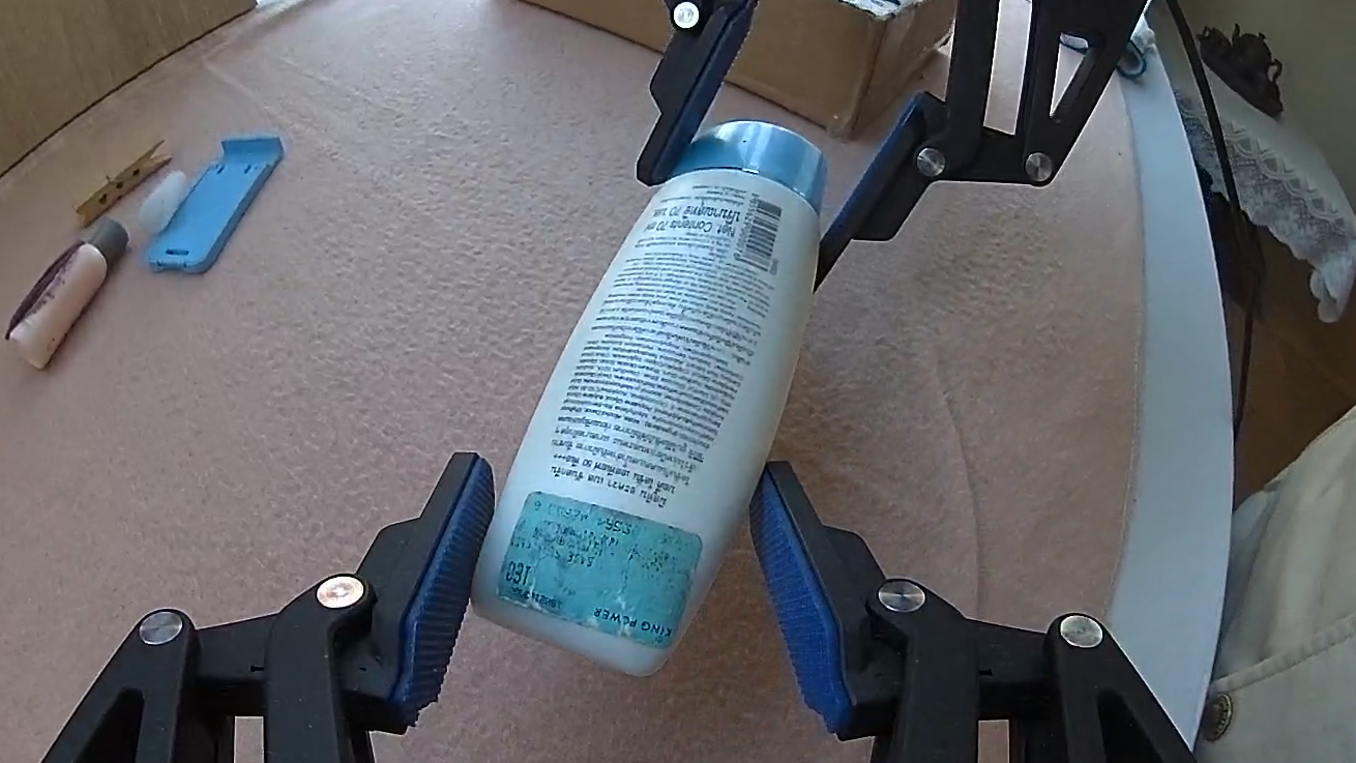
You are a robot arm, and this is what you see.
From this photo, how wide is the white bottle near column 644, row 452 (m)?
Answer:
0.044 m
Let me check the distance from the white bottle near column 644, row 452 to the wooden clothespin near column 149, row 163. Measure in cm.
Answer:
29.7 cm
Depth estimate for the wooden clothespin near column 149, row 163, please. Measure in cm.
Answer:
25.0 cm
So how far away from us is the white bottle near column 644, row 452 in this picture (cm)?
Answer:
10.4 cm
